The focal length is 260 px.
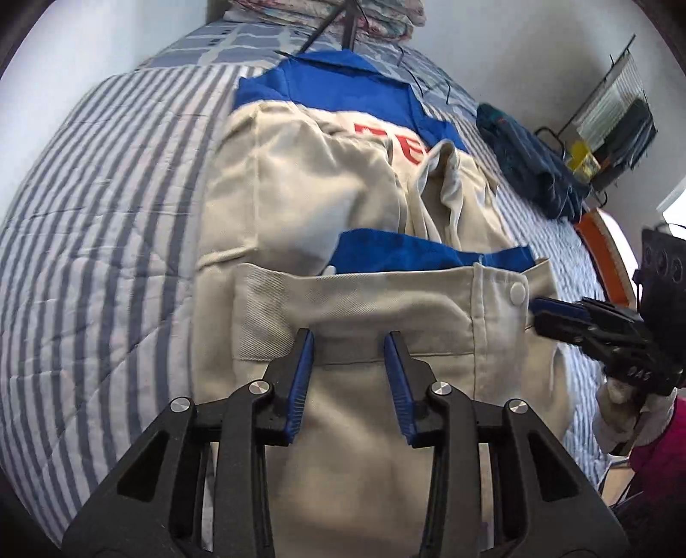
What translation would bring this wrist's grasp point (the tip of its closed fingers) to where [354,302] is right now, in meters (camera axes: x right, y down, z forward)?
(0.005, -0.020, -0.006)

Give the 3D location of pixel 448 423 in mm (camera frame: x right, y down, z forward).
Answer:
(29, 42, 60)

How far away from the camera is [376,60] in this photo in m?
0.55

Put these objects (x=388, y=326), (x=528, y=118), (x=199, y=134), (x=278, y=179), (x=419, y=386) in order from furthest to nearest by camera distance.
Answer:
(x=528, y=118), (x=199, y=134), (x=278, y=179), (x=388, y=326), (x=419, y=386)

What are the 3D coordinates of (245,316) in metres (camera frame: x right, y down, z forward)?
(-0.046, 0.021, 0.116)

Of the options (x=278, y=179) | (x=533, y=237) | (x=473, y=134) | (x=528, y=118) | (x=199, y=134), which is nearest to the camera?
(x=278, y=179)

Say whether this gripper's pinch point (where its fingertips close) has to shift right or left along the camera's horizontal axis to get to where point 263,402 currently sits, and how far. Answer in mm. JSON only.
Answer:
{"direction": "left", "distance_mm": 24}

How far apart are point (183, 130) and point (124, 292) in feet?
0.56

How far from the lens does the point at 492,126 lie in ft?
1.33

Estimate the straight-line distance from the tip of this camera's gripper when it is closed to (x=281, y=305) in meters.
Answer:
0.04

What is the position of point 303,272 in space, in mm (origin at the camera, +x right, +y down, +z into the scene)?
(-22, 0, 144)

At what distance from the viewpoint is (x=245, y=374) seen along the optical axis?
0.11 meters

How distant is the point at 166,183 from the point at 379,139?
17.7cm

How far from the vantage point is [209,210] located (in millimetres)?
142

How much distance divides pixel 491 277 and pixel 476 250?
0.08 metres

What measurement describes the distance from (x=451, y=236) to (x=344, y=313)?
0.13m

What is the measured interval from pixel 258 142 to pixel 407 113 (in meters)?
0.29

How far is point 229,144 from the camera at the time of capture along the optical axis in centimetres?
16.2

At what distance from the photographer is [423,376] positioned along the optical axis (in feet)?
0.28

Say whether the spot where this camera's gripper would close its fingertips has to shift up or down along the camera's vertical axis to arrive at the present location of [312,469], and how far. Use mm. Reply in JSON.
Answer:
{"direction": "down", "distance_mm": 59}

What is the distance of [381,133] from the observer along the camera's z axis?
0.916 ft

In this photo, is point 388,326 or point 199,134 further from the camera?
point 199,134

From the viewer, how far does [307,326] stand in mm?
121

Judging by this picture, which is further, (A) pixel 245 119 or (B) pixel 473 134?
(B) pixel 473 134

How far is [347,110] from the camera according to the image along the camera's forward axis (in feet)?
0.98

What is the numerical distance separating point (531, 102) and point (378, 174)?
222.0 centimetres
